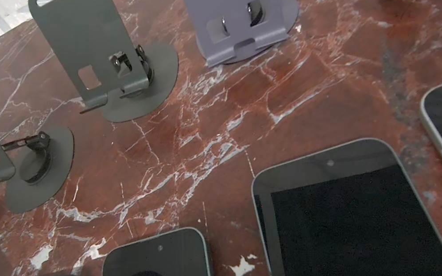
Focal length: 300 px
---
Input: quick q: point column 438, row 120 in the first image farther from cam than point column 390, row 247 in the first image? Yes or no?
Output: Yes
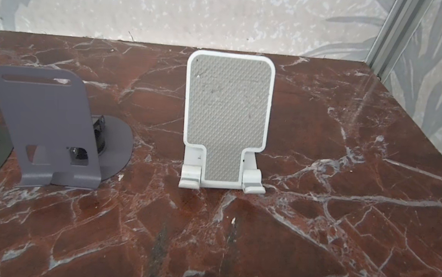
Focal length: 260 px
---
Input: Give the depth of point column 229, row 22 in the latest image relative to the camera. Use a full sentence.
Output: The range from the camera to point column 229, row 22 in the latest image is 42 cm.
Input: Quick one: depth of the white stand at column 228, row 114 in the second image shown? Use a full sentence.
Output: In camera coordinates, the white stand at column 228, row 114 in the second image shown has a depth of 20 cm.
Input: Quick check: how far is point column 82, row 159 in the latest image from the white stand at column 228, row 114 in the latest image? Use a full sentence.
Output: Between point column 82, row 159 in the latest image and the white stand at column 228, row 114 in the latest image, the distance is 12 cm.
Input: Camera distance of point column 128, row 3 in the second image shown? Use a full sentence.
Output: The z-distance from the camera to point column 128, row 3 in the second image shown is 40 cm.
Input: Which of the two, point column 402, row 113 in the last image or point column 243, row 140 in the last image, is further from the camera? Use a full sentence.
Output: Measured from the camera, the farther of point column 402, row 113 in the last image and point column 243, row 140 in the last image is point column 402, row 113 in the last image.
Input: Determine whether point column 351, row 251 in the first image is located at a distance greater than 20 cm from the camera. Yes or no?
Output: No
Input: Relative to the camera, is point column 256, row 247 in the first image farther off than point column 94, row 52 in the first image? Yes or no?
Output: No
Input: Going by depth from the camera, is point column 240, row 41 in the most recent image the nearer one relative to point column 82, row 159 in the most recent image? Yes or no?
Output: No
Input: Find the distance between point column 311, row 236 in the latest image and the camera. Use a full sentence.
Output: From the look of it, point column 311, row 236 in the latest image is 20 cm from the camera.
